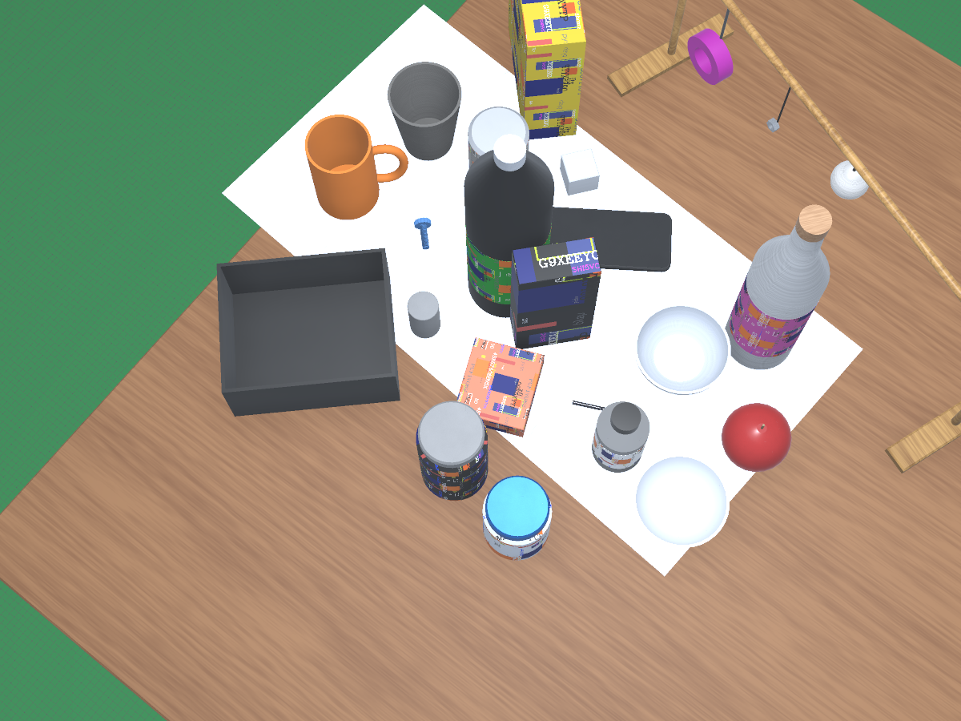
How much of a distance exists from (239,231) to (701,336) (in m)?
1.14

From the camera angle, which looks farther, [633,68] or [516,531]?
[633,68]

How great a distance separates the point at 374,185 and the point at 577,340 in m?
0.29

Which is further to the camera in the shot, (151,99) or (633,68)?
(151,99)

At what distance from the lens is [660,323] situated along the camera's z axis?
1583mm

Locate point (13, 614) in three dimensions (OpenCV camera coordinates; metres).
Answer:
(-0.736, 0.401, 2.276)

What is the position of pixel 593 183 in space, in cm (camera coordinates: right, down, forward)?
(12.9, -20.1, 163.9)

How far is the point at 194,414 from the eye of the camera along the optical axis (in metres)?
1.57

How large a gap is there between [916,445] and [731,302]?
0.25 metres

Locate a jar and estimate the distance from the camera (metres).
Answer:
(516,517), 1.427 metres

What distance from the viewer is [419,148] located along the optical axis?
163.7 centimetres

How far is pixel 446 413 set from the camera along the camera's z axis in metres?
1.42

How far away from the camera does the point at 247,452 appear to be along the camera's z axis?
1554 mm

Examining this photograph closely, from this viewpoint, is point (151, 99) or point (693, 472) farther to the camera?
point (151, 99)

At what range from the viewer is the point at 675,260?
1.63 metres

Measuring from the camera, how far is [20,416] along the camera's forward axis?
238.8cm

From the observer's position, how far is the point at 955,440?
1.55m

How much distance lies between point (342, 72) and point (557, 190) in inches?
41.60
